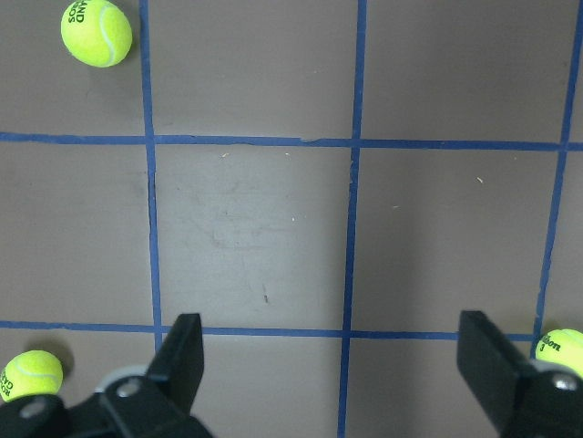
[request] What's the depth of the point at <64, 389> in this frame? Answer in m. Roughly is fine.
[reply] 0.56
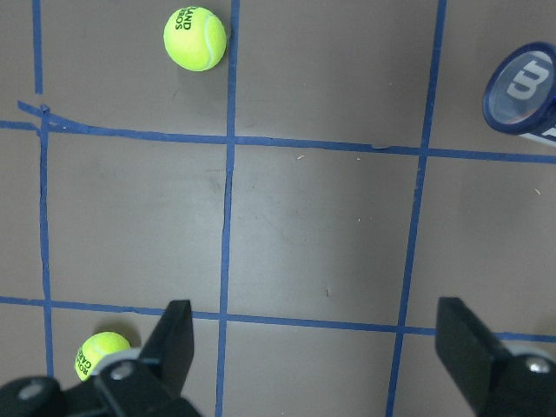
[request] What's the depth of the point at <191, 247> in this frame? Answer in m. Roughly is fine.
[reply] 0.53
